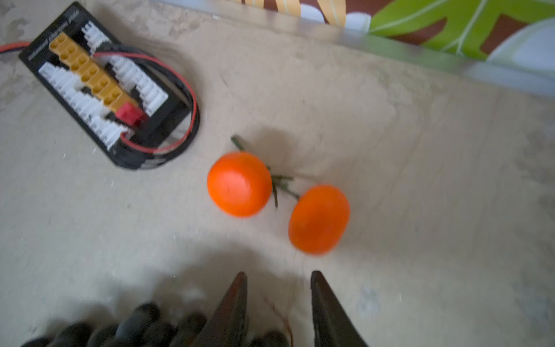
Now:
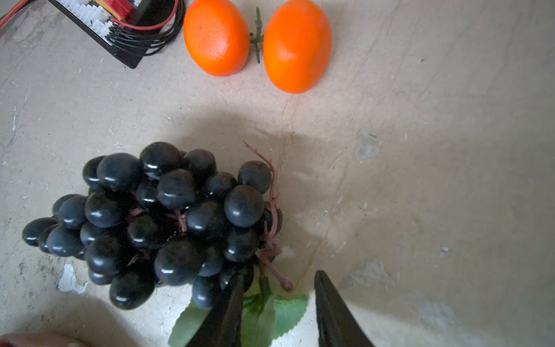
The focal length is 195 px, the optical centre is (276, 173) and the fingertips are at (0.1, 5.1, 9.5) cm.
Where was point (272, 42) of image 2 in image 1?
[299, 215]
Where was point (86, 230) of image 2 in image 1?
out of view
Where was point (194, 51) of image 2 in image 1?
[216, 196]
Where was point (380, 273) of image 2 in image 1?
out of view
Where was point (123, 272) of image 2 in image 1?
out of view
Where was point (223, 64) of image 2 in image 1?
[243, 212]
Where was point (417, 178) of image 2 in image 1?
[408, 339]
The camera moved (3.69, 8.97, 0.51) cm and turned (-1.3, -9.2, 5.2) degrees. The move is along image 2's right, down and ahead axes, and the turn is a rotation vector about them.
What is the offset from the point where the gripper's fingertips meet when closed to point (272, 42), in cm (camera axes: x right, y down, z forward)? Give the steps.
Match in image 1: (299, 215)
Lens distortion: small
Without the rotation = (299, 215) rotated by (1.3, 9.2, -5.2) degrees = (335, 208)
Disparity in y = 208 − 42 = 166 px
Pixels from centre = 208 − 173 = 35 px
Depth = (focal length × move down − pixels from centre × move ahead) / disparity = (195 × 8.97 − 35 × 0.51) / 166 = (1749.15 − 17.85) / 166 = 1731.3 / 166 = 10.4 cm
Right of the camera ≈ -0.2 cm
Down from the camera ≈ -6.5 cm
From the fingertips = (right, down, depth) − fingertips = (-0.2, -6.5, 10.4) − (0.1, 5.1, 9.5) = (-0.3, -11.6, 0.9) cm
Between the fingers? no
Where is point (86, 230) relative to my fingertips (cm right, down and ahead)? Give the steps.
Match in image 1: out of view, so can't triangulate
Depth ≈ 9.6 cm
Right of the camera = (x − centre x) × depth / focal length = (86 − 276) × 9.6 / 195 = -9.4 cm
Down from the camera = (y − centre y) × depth / focal length = (230 − 173) × 9.6 / 195 = 2.8 cm
From the fingertips = (right, down, depth) − fingertips = (-9.4, 2.8, 9.6) − (0.1, 5.1, 9.5) = (-9.5, -2.3, 0.1) cm
Between the fingers? no
